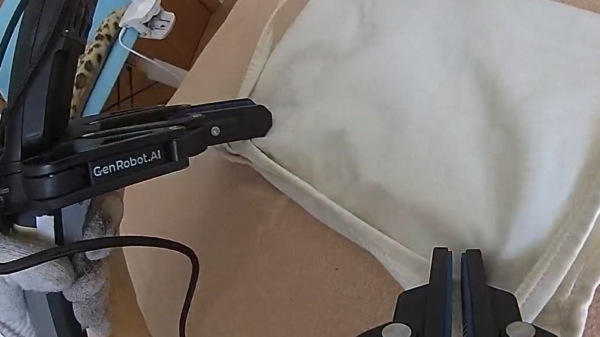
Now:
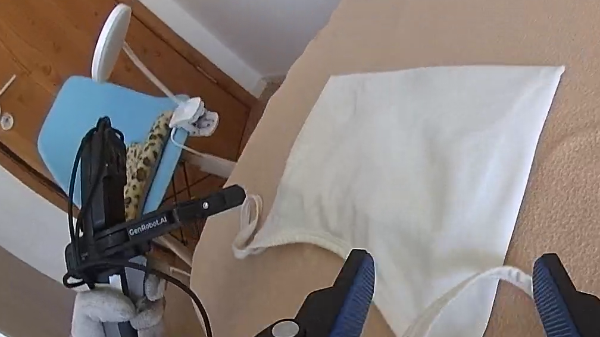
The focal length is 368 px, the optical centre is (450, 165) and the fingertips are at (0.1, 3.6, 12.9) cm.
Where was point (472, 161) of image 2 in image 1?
[556, 135]
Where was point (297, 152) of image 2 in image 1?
[277, 65]
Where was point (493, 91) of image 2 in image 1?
[582, 42]
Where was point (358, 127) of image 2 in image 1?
[368, 47]
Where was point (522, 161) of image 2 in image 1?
out of view
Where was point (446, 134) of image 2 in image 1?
[511, 86]
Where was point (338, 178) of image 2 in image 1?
[339, 112]
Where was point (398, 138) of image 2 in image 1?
[431, 74]
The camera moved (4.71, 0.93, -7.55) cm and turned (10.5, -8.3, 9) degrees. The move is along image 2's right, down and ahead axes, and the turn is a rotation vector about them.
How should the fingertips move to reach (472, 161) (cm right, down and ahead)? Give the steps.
In image 1: (556, 135)
Lens distortion: small
Without the rotation = (556, 135) rotated by (-10.5, 8.3, -9) degrees = (615, 181)
Shift in x = 615 - 472 = 143 px
Pixels from centre = 615 - 450 = 165 px
Depth = (focal length * move right - pixels from centre * move ahead) / shift = (368 * 4.71 - 165 * (-7.55)) / 143 = (1733.28 - (-1245.75)) / 143 = 2979.03 / 143 = 20.8 cm
Right of the camera = (x - centre x) * depth / focal length = (472 - 450) * 20.8 / 368 = 1.2 cm
Down from the camera = (y - centre y) * depth / focal length = (161 - 165) * 20.8 / 368 = -0.2 cm
Offset = (right, down, depth) - fingertips = (1.2, -0.2, 20.8) - (0.1, 3.6, 12.9) = (1.1, -3.8, 7.9) cm
Is that point where the fingertips would close? no
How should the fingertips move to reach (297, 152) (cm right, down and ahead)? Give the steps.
In image 1: (277, 65)
Lens distortion: too large to triangulate
Depth ~ 32.8 cm
Right of the camera ~ -14.6 cm
Down from the camera ~ -1.2 cm
Offset = (right, down, depth) - fingertips = (-14.6, -1.2, 32.8) - (0.1, 3.6, 12.9) = (-14.7, -4.8, 19.9) cm
Is that point where the fingertips would close? no
